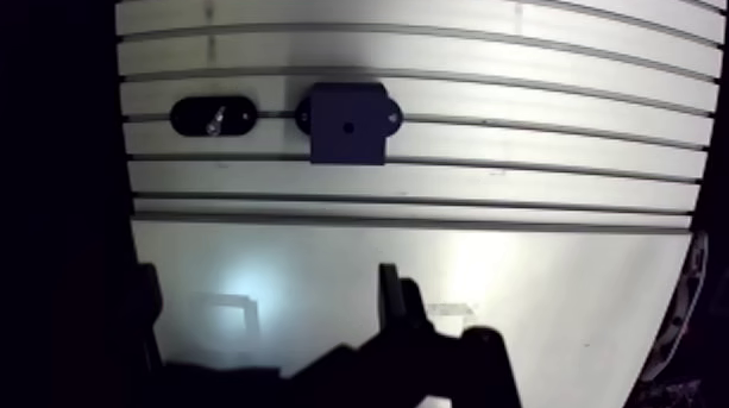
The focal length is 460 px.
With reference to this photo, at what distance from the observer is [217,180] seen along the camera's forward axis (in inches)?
20.87

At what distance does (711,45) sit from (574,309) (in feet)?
1.420

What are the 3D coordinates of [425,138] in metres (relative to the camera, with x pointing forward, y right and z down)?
(0.517, 0.069, -0.075)

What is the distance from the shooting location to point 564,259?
56.3 centimetres

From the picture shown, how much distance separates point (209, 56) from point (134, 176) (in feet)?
0.598

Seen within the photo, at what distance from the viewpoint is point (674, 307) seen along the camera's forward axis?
1.949 feet

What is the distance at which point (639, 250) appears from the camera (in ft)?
1.838

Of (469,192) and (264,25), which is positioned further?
(469,192)

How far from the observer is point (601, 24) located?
46.4 cm

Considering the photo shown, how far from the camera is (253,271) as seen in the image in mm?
563

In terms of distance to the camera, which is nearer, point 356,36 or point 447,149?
point 356,36

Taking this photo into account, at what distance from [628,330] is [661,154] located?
0.278 metres

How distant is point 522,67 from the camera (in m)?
0.487

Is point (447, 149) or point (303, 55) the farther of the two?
point (447, 149)

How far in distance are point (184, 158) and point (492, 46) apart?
385mm

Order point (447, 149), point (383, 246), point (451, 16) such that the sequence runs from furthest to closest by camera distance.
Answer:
point (383, 246) → point (447, 149) → point (451, 16)

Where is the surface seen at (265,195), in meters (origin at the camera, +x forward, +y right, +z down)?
(0.542, -0.119, -0.010)

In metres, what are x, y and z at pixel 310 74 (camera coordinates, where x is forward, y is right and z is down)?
(0.489, -0.058, -0.144)

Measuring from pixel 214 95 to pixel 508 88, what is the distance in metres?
0.336

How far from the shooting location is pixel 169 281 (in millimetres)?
568

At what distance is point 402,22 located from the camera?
0.469 metres

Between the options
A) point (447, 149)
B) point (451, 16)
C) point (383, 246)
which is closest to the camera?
point (451, 16)

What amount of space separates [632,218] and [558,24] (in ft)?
0.936
